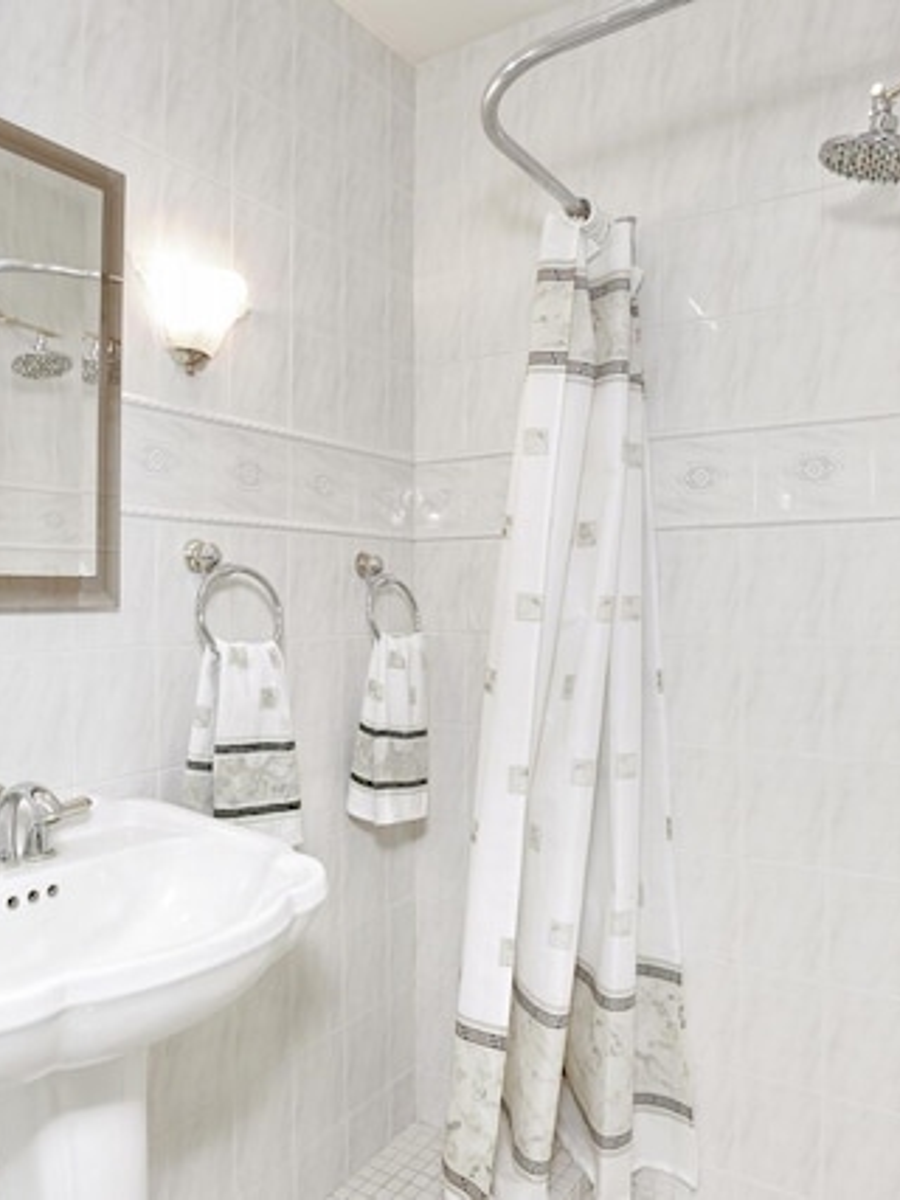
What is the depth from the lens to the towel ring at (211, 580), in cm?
170.0
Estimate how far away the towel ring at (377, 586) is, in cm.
210.9
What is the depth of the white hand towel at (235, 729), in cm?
162.5
